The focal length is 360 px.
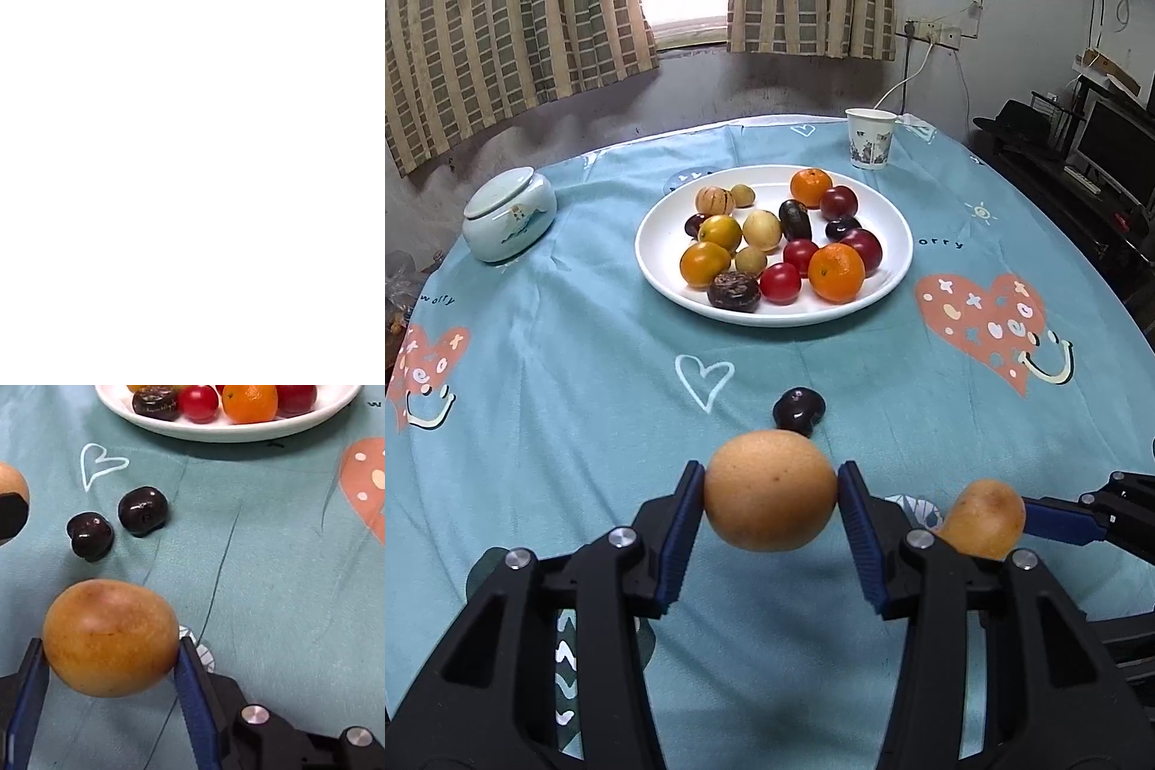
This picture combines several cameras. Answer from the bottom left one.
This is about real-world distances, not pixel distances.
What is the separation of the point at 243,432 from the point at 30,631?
7.48 inches

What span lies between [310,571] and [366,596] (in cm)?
3.8

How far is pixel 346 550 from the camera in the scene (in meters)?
0.21

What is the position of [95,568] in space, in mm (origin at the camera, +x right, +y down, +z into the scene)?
(-63, -6, 228)

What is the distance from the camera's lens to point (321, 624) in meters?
0.19

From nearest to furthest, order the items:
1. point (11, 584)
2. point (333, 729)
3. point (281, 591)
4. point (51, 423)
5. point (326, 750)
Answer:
point (326, 750), point (333, 729), point (281, 591), point (11, 584), point (51, 423)

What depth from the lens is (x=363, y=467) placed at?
0.23 metres

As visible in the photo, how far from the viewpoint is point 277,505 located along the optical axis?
0.757 ft

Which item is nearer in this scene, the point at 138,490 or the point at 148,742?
the point at 148,742

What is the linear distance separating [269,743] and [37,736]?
0.510 ft

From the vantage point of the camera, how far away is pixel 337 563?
0.21 m

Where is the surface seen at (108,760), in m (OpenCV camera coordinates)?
(-0.039, 0.096, 0.167)

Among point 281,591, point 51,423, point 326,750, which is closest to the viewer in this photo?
point 326,750

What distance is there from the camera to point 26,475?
285mm

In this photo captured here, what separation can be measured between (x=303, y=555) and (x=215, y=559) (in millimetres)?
54

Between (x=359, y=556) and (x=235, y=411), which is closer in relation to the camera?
(x=359, y=556)

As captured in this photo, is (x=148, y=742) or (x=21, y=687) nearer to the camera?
(x=21, y=687)

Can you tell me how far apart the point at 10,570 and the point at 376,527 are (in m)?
0.25

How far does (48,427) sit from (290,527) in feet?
0.83

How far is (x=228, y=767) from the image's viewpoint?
0.07m

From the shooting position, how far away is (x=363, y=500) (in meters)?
0.22

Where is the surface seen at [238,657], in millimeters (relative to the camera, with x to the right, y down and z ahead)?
(26, 42, 190)

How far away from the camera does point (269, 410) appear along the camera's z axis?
0.23 metres
